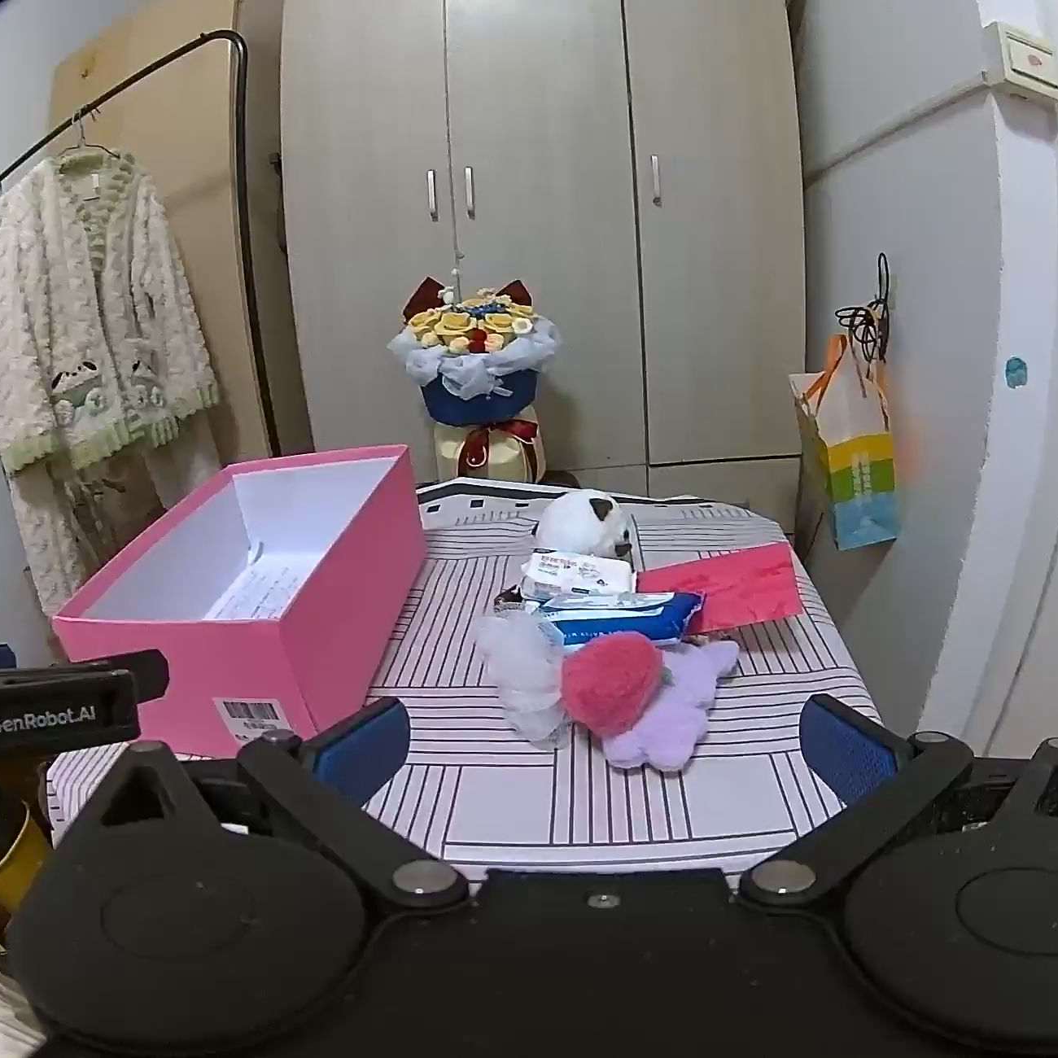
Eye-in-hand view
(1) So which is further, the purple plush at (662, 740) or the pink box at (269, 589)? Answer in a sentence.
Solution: Of the purple plush at (662, 740) and the pink box at (269, 589), the one with the larger depth is the pink box.
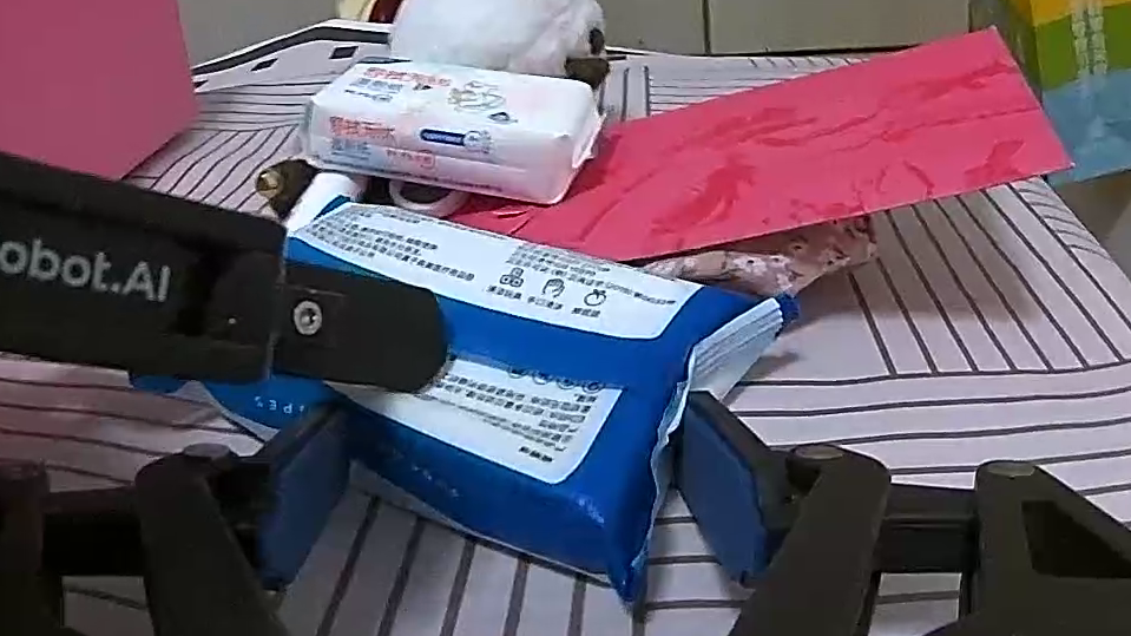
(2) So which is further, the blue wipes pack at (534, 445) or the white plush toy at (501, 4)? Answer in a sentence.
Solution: Of the blue wipes pack at (534, 445) and the white plush toy at (501, 4), the one with the larger depth is the white plush toy.
